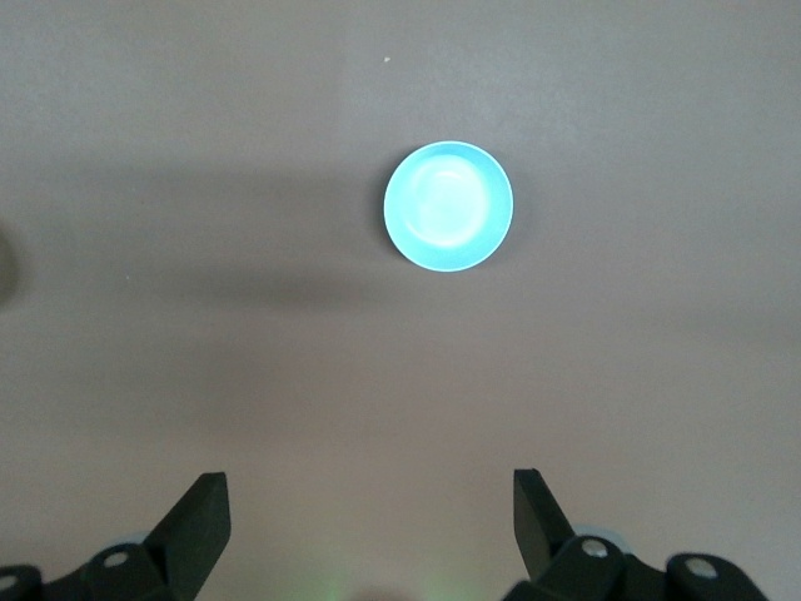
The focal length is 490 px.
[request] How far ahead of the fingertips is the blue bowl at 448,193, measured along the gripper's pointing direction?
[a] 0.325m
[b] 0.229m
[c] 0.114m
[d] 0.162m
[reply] a
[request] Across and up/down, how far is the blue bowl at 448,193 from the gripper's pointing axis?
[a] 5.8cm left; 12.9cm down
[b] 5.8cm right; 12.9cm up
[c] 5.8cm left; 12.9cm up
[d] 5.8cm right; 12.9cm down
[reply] b
